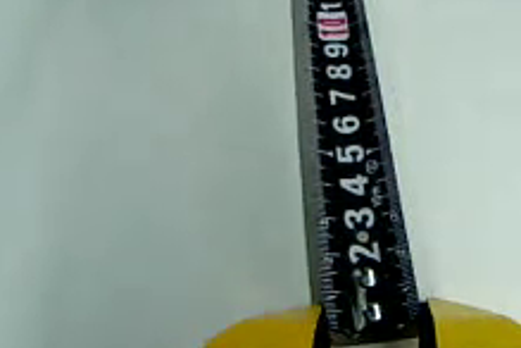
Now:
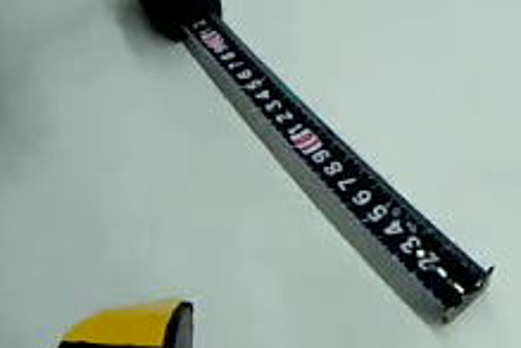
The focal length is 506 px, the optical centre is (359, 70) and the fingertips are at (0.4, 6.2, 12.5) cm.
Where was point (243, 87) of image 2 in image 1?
out of view
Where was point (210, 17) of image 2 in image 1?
out of view
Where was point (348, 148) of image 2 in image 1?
[371, 59]
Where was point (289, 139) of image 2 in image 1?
[314, 15]
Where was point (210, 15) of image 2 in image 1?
out of view
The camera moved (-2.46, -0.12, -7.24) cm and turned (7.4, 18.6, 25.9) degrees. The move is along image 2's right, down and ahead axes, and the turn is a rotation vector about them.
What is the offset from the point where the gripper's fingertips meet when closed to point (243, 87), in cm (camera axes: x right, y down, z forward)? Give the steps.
Match in image 1: out of view, so can't triangulate
Depth by eye ≈ 25.3 cm
Right of the camera = (x - centre x) · depth / focal length = (243 - 359) · 25.3 / 506 = -5.8 cm
Down from the camera = (y - centre y) · depth / focal length = (87 - 70) · 25.3 / 506 = 0.9 cm
Offset = (right, down, depth) - fingertips = (-5.8, 0.9, 25.3) - (0.4, 6.2, 12.5) = (-6.2, -5.3, 12.8) cm
Between the fingers? no
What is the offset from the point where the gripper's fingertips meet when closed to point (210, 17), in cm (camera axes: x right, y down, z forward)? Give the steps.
Match in image 1: out of view, so can't triangulate
Depth by eye ≈ 29.8 cm
Right of the camera ≈ -9.1 cm
Down from the camera ≈ -3.2 cm
Offset = (right, down, depth) - fingertips = (-9.1, -3.2, 29.8) - (0.4, 6.2, 12.5) = (-9.5, -9.4, 17.3) cm
Between the fingers? no
